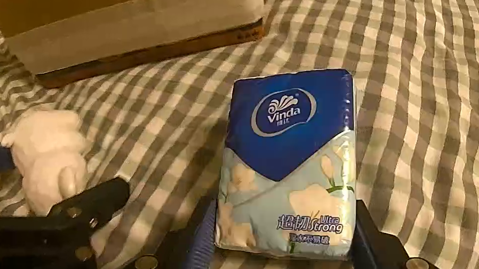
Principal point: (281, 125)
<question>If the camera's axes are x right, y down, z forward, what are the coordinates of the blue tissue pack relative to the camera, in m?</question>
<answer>(0.002, 0.022, 0.104)</answer>
